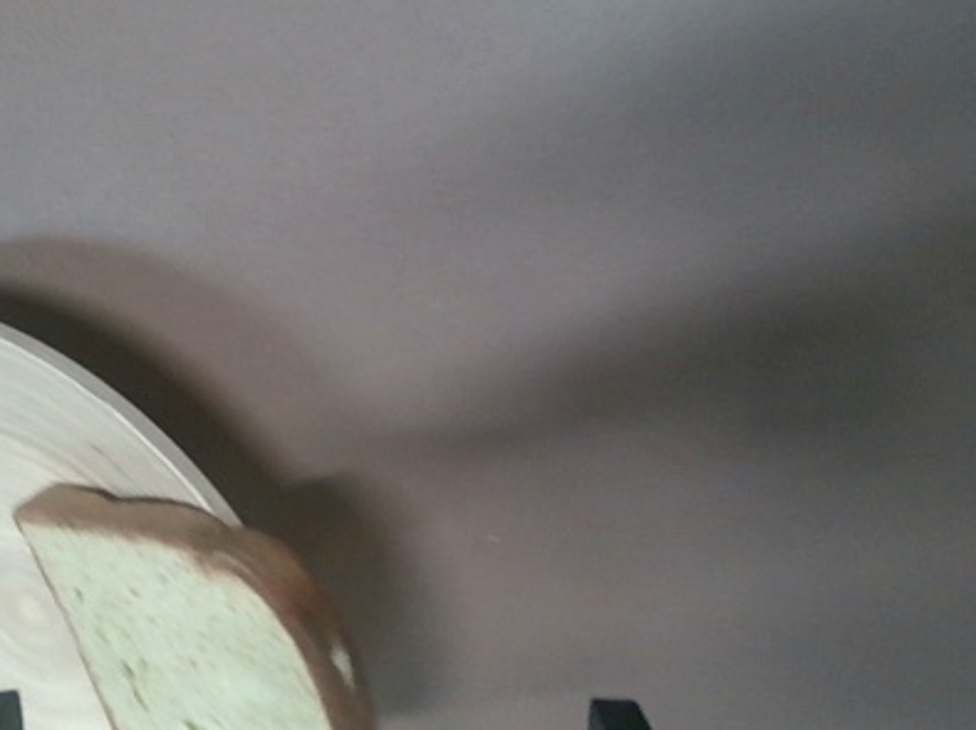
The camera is 10.6 inches above the tabletop.
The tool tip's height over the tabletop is 6.1 inches.
